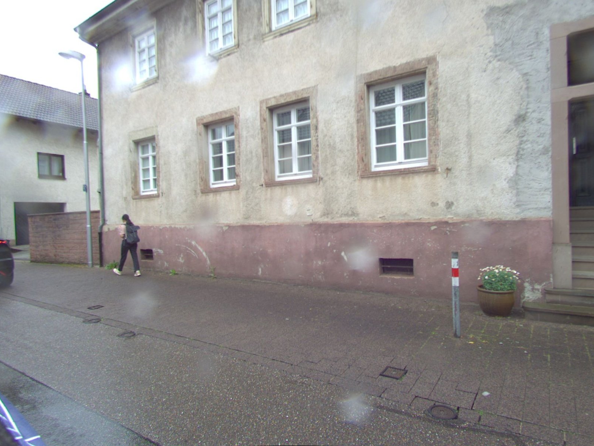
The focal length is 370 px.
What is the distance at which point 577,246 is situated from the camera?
4757 mm

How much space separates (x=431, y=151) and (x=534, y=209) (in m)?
1.61

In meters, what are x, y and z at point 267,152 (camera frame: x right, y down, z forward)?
(-0.60, -1.39, 7.53)

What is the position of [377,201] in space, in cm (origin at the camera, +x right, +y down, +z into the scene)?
(134, -35, 622)

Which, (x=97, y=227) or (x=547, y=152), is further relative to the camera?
(x=97, y=227)

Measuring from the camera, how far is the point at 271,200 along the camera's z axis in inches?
294

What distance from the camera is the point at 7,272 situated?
7817 mm

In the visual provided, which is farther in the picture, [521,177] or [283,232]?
[283,232]

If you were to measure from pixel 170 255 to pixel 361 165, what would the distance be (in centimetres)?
546

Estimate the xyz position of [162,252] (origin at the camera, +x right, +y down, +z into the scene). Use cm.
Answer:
(-346, 73, 952)

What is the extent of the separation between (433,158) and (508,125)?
1.05m

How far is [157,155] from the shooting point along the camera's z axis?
31.4 feet

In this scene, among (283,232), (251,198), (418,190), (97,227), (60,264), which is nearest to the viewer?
(418,190)

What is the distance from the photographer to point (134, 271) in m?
9.44

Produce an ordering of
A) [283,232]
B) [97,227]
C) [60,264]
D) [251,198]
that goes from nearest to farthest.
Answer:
1. [283,232]
2. [251,198]
3. [97,227]
4. [60,264]

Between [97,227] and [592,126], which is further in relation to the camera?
[97,227]

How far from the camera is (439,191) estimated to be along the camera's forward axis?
5649mm

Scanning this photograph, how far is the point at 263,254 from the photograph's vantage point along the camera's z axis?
24.9ft

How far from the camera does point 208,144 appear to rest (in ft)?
28.7

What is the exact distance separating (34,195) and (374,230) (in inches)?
771

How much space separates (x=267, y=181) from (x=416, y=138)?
2.94 m

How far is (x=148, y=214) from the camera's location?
9948 mm

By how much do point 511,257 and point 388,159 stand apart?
261 cm
